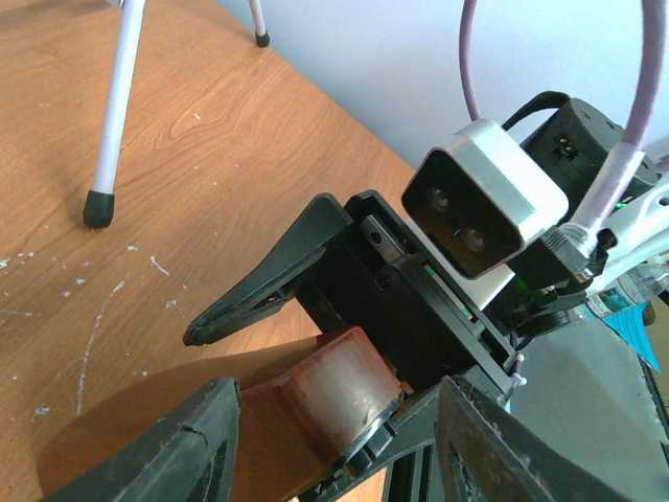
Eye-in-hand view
Is the spot at (340, 385) in excess of 2.6 inches from the lens? Format: JSON Answer: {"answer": true}
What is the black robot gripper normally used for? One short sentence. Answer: It is used for grasping and holding objects.
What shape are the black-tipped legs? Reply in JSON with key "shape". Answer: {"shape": "cylindrical"}
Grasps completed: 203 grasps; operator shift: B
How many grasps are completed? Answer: 203 grasps
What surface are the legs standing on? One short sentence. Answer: They are standing on a brown wood-grain surface with pale scuff marks.
